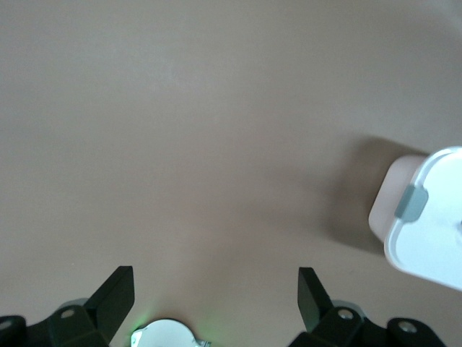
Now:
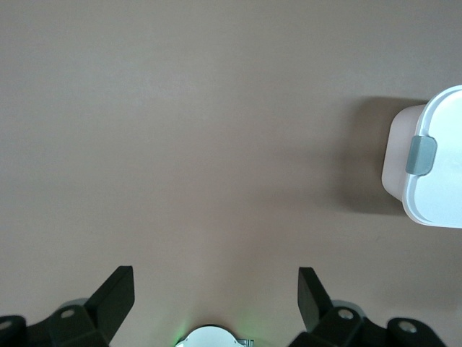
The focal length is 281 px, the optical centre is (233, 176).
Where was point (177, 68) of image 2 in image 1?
[201, 64]
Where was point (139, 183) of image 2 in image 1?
[137, 166]
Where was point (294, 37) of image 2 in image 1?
[319, 63]
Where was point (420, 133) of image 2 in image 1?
[415, 183]
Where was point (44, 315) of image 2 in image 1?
[8, 273]
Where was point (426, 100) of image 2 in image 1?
[427, 153]
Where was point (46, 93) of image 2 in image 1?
[67, 56]
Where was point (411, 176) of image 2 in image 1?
[397, 221]
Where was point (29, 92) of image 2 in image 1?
[50, 51]
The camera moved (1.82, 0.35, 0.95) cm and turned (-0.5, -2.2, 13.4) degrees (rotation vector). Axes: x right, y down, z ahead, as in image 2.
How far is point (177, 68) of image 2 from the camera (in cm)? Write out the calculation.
Same point in image 1: (201, 64)
Lens distortion: small
Without the rotation = (201, 64) rotated by (0.5, 2.2, -13.4) degrees = (186, 71)
Disparity in x = 186 - 177 = 9 px, too small to triangulate
Depth ≈ 58.1 cm
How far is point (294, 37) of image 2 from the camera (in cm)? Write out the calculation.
Same point in image 1: (319, 63)
Lens distortion: small
Without the rotation = (319, 63) rotated by (0.5, 2.2, -13.4) degrees = (302, 41)
Disparity in x = 302 - 294 = 8 px, too small to triangulate
Depth ≈ 56.7 cm
